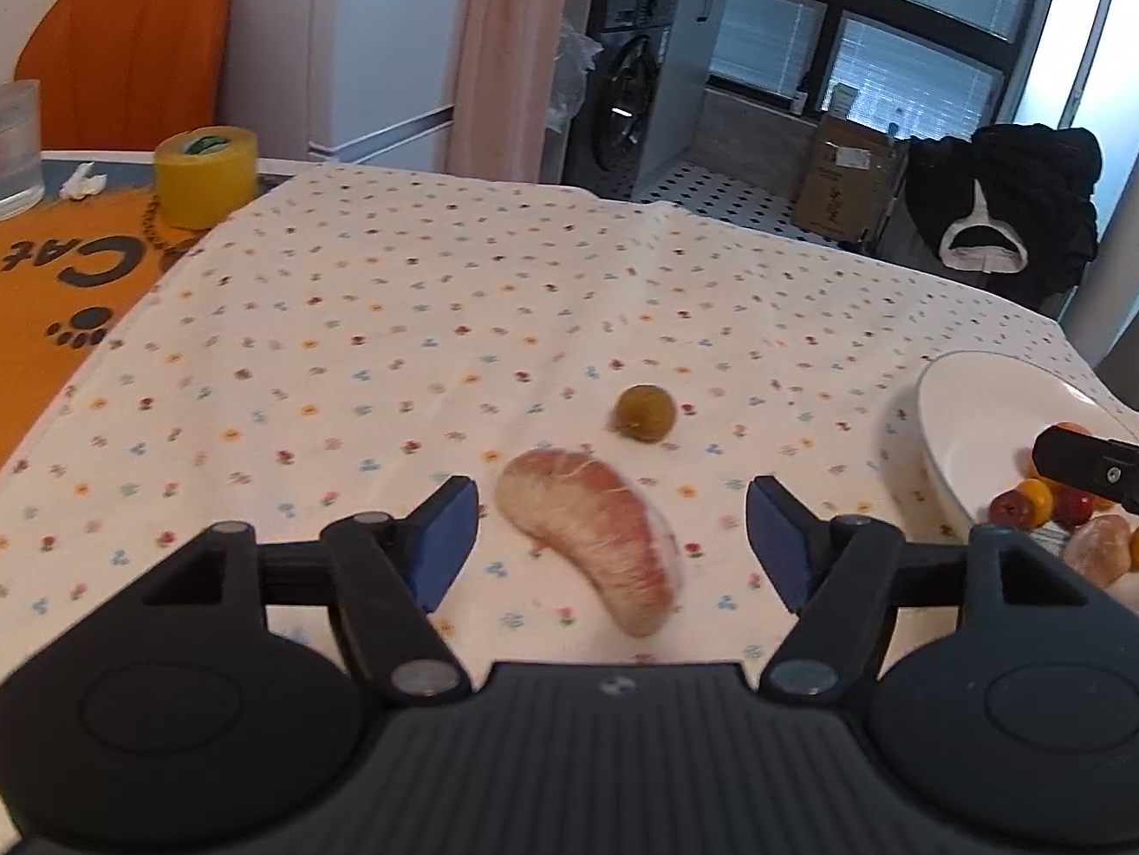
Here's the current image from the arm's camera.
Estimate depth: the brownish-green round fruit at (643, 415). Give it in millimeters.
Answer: Its depth is about 296 millimeters.
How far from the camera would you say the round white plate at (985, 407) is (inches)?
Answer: Depth: 13.8 inches.
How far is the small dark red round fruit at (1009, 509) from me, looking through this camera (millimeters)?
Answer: Somewhere near 275 millimeters.
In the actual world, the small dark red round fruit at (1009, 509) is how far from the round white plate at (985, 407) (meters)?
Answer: It comes to 0.092 meters.
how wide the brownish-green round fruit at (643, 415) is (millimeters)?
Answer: Just about 28 millimeters.
